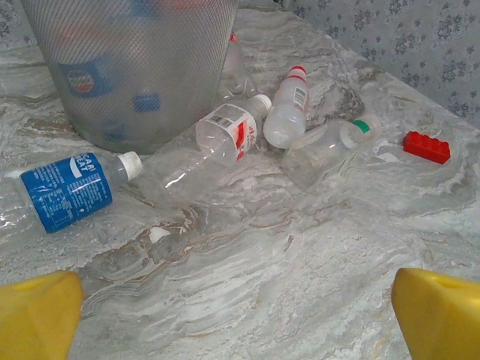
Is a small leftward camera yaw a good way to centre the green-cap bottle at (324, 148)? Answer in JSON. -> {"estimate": "no"}
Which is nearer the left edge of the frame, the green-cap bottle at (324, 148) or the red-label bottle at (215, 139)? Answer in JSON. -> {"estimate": "the red-label bottle"}
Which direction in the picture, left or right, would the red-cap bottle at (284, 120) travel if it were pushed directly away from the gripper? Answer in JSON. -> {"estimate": "right"}
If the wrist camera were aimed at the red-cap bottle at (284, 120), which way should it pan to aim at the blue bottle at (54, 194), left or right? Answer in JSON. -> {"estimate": "left"}
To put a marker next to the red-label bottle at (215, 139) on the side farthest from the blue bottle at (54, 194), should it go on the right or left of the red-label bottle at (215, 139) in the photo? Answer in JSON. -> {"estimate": "right"}
